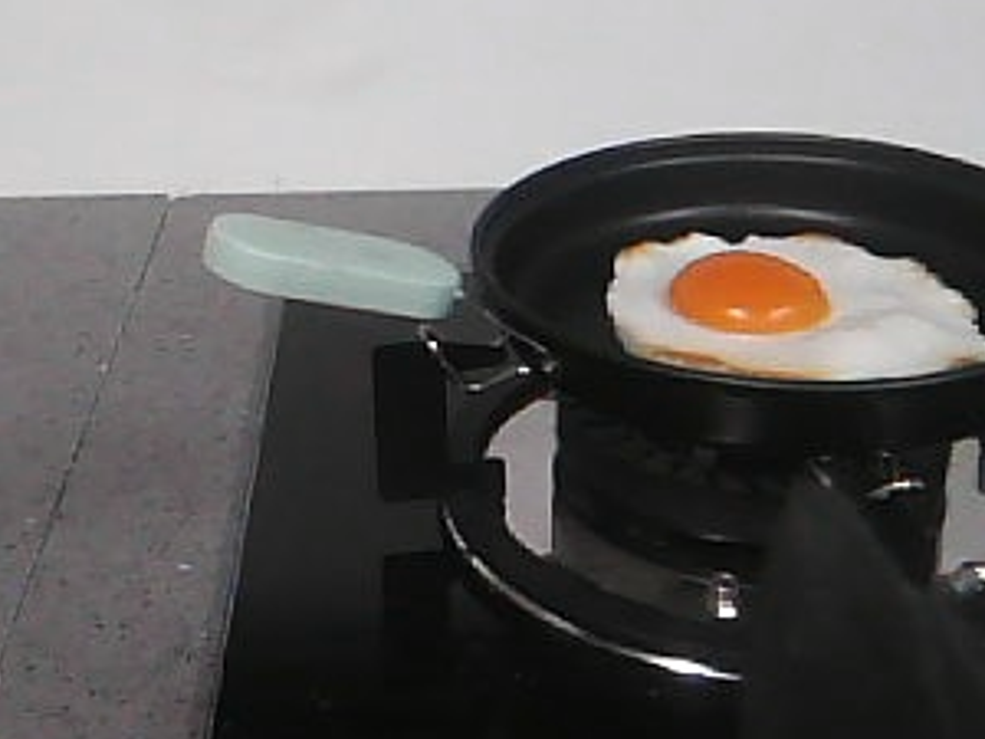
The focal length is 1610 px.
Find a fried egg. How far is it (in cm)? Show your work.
Position in the image: (792, 303)
Edges: (609, 307), (973, 307)
Span in the image = 973 - 609 = 364 px
Physical span ≈ 9.7 cm
Distance = focal length * physical span / span in the image = 1610 * 9.7 / 364 = 42.9 cm
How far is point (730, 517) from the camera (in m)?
0.423
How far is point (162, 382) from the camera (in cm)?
57.4
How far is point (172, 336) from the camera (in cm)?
60.9
